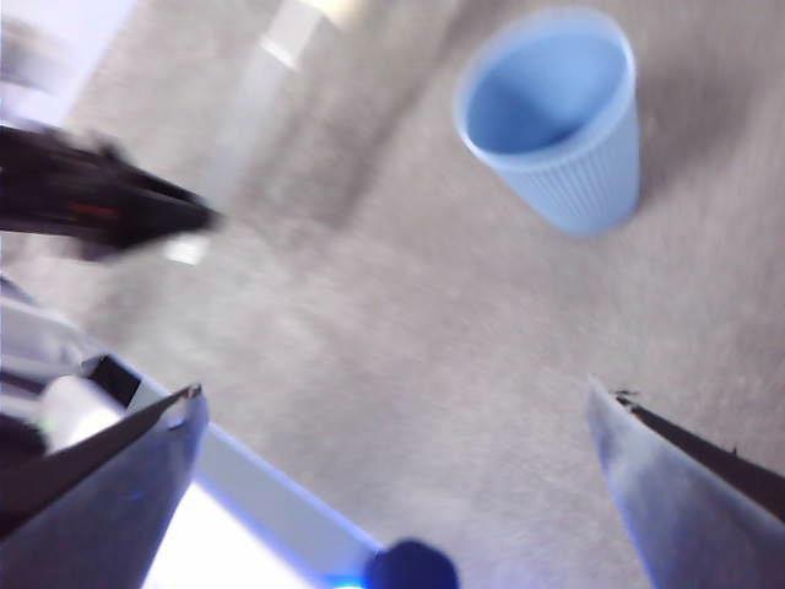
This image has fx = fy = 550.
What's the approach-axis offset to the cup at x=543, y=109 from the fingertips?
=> Looks like 20.5 centimeters.
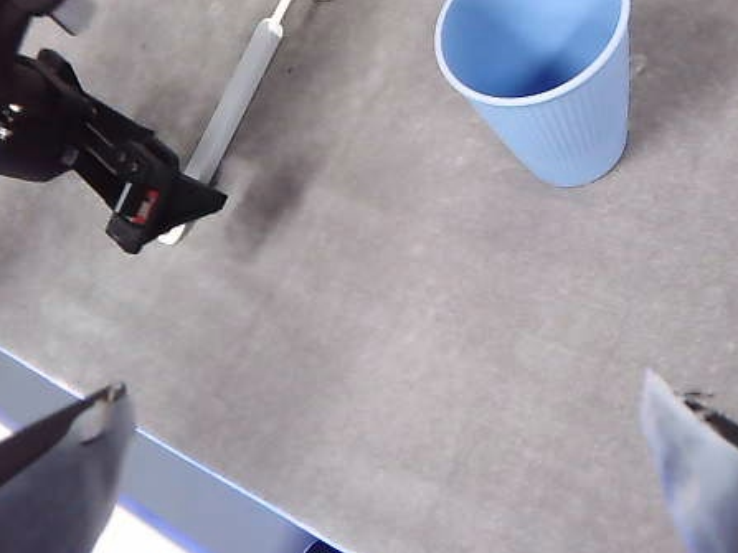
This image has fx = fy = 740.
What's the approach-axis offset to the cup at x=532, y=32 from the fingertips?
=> Looks like 26.3 centimeters.
